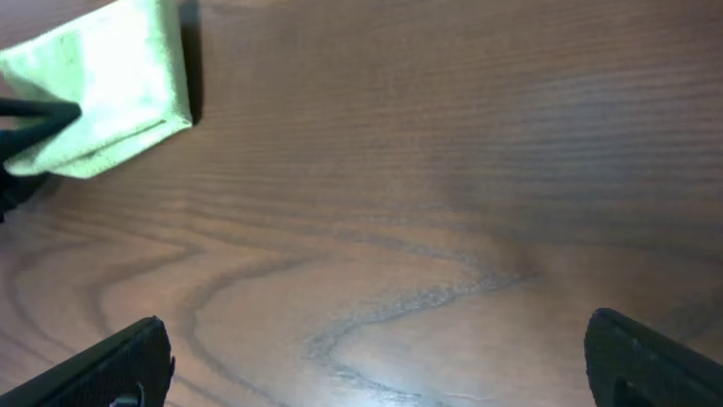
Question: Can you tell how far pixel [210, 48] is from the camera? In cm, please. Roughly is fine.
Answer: Looks like 32 centimeters.

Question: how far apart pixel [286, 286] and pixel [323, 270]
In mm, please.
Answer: Straight line: 25 millimeters.

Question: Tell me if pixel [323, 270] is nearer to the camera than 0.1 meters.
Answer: no

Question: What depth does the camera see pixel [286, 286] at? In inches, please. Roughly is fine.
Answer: Depth: 9 inches.

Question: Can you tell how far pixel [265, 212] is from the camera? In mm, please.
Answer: Approximately 255 millimeters.

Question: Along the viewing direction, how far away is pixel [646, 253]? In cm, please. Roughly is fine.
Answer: It's about 17 centimeters away.

